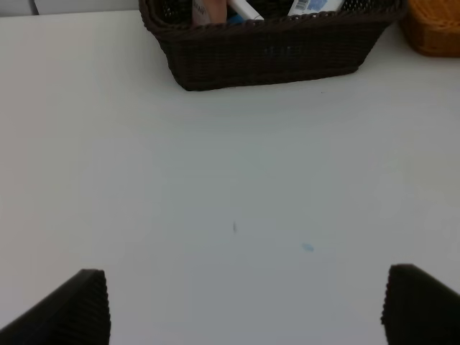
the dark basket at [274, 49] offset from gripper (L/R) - Right by 4 cm.
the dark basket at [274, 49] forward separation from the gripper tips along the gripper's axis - 37 cm.
